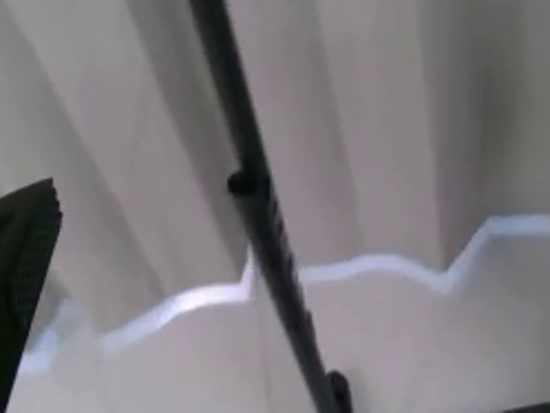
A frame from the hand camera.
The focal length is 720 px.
What distance separates the surface at (316, 1) from the surface at (107, 142)? Reply in plain English. 37 cm
Is the surface at (202, 248) in excess of 200 cm from the lens? (yes/no) No.
please estimate depth for the surface at (316, 1)
Reply in plain English. The depth is 97 cm.
What depth does the camera see the surface at (509, 281) at? Reply in plain English. Depth: 124 cm.
Find the real distance, not the image one, between the surface at (202, 248) and the surface at (155, 392). Reply in plain English. Looks like 26 cm.
Is the surface at (476, 339) less than 60 cm from the camera? (yes/no) No.
Is it the surface at (107, 142) or the surface at (303, 197) that's closer to the camera? Reply in plain English. Closer: the surface at (107, 142)
